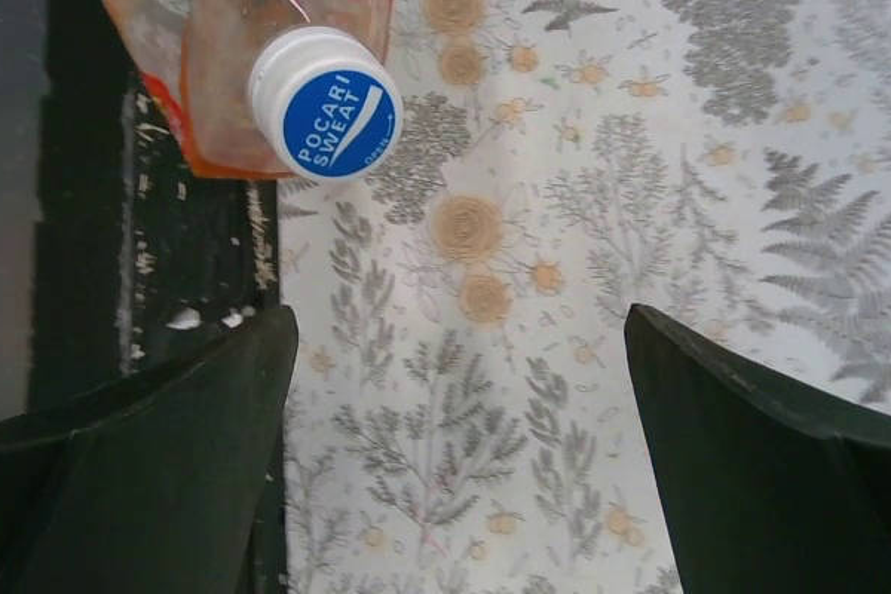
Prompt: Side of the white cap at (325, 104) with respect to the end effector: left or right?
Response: Left.

